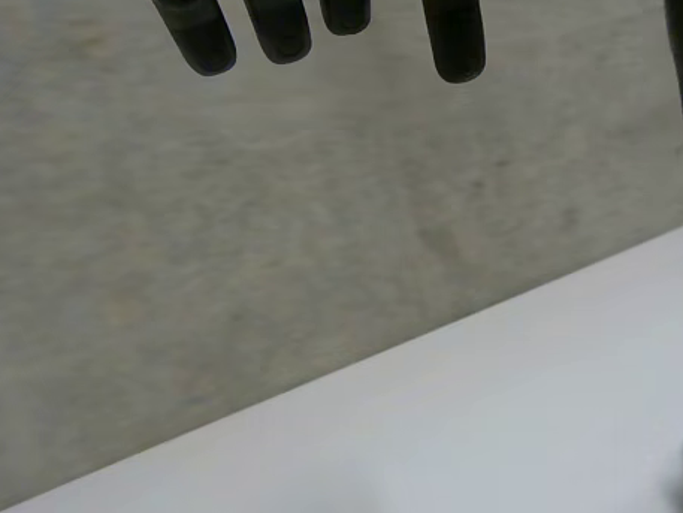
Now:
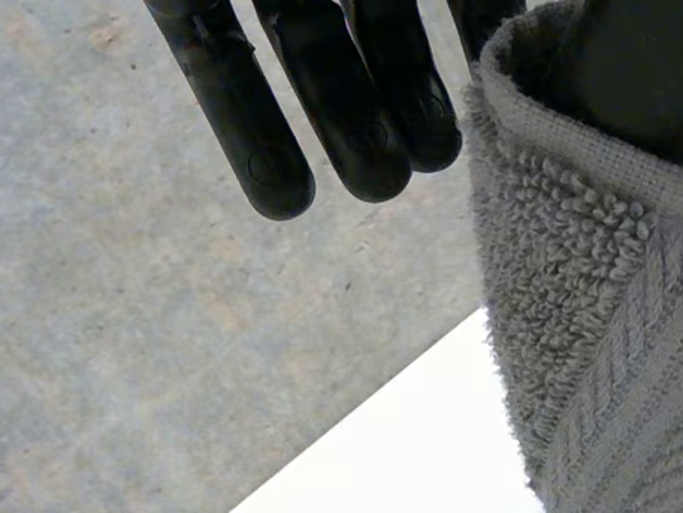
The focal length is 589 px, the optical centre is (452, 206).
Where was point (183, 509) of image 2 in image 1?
[19, 471]
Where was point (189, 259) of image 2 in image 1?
[101, 252]
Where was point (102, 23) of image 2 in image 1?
[90, 22]
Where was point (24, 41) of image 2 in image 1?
[12, 18]
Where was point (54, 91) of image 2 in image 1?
[25, 70]
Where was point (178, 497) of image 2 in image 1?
[19, 459]
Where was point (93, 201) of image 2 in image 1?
[29, 177]
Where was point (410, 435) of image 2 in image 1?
[244, 470]
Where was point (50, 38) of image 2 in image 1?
[37, 22]
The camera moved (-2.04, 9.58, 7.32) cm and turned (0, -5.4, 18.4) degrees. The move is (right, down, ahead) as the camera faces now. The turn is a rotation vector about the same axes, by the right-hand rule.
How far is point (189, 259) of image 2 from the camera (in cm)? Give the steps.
In image 1: (101, 252)
Lens distortion: small
With the camera's turn undone = (101, 252) rotated by (0, 5.4, -18.4) degrees = (202, 345)
Parallax in y = 345 − 259 = 86 px
Pixels from centre = 345 − 206 = 139 px
Depth = (focal length × move down − pixels from centre × move ahead) / parallax = (589 × 9.58 − 139 × 7.32) / 86 = (5642.62 − 1017.48) / 86 = 4625.14 / 86 = 53.8 cm
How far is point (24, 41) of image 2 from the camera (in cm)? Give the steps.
In image 1: (12, 18)
Lens distortion: small
With the camera's turn undone = (12, 18) rotated by (0, 5.4, -18.4) degrees = (59, 161)
Parallax in y = 161 − 41 = 120 px
Pixels from centre = 161 − 206 = -45 px
Depth = (focal length × move down − pixels from centre × move ahead) / parallax = (589 × 9.58 − (-45) × 7.32) / 120 = (5642.62 − (-329.4)) / 120 = 5972.02 / 120 = 49.8 cm
